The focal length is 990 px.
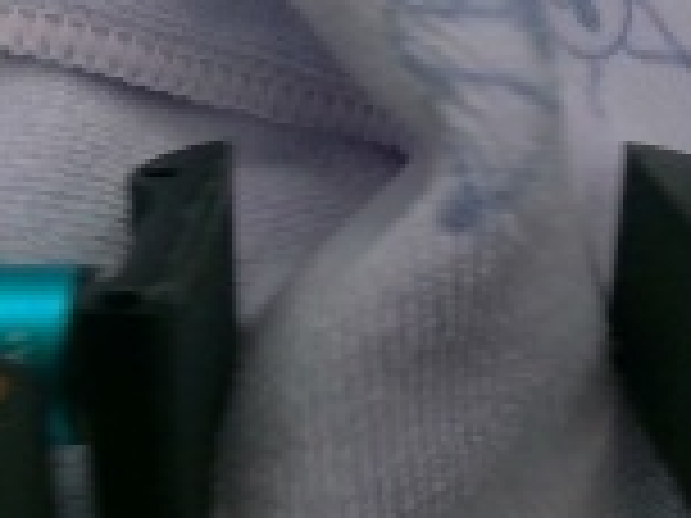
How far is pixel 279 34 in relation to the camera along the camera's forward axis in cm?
11.2

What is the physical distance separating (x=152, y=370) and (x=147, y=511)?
0.038 feet

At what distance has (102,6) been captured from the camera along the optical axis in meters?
0.11

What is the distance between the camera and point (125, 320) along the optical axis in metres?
0.08

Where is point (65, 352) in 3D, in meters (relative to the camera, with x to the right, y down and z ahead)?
(-0.022, 0.007, 0.079)

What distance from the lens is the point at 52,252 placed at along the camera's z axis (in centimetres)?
10.4

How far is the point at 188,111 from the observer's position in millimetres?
114

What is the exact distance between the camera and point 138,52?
0.11 m

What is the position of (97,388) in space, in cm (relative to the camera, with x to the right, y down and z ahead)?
(-1.9, 1.0, 7.7)

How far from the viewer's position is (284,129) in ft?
0.38

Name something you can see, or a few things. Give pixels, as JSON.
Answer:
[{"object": "towel", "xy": [506, 43]}]

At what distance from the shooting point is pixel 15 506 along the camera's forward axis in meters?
0.06
